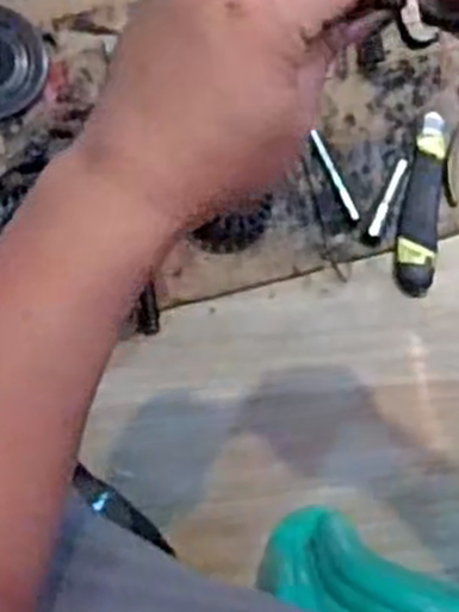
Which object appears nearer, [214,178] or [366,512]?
[214,178]

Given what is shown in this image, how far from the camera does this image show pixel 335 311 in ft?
2.852

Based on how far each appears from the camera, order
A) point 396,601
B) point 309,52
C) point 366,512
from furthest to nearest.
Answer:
point 366,512 > point 396,601 > point 309,52

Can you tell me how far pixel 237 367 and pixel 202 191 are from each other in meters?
0.546

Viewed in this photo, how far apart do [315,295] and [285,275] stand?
0.033 meters

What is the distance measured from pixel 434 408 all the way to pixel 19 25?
1.687 feet

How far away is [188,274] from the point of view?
87.7 cm

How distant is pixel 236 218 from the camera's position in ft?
2.859

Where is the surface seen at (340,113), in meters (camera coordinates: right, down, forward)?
(0.104, -0.179, 0.879)

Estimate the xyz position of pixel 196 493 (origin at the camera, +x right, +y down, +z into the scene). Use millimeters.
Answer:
(-28, 169, 861)

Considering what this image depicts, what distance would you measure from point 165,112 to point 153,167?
1.9 cm

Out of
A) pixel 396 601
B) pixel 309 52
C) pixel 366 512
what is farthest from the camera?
pixel 366 512

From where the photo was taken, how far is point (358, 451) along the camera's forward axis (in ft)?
2.804

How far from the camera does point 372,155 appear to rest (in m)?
0.872

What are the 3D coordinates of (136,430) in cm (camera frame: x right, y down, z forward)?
(-8.1, 11.2, 86.7)

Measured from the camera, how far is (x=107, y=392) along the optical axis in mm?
870

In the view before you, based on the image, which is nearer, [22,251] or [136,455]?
[22,251]

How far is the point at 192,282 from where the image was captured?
878 mm

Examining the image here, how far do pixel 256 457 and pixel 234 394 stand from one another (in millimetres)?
61

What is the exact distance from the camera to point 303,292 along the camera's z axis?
0.874m

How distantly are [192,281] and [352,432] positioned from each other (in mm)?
201

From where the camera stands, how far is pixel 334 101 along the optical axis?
88.4cm
